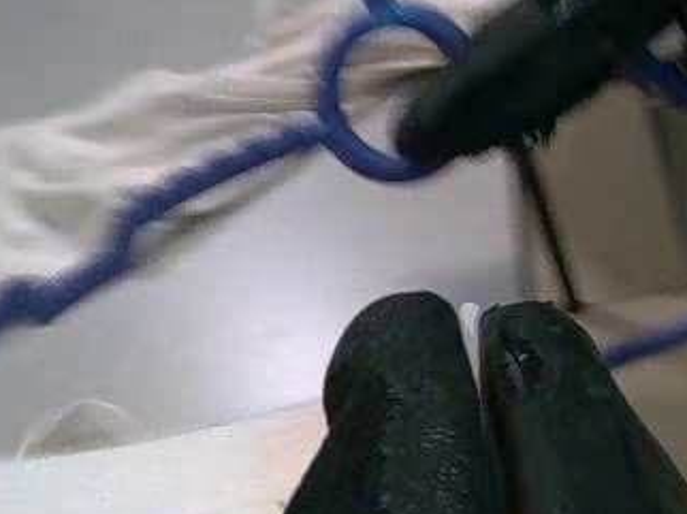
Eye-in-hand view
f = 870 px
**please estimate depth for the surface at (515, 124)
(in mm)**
Depth: 207mm.

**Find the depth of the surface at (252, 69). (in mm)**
The depth is 483mm.

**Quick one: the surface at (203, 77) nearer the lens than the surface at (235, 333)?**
No.

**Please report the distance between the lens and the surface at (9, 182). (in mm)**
About 502mm from the camera.

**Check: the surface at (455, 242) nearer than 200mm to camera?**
No.

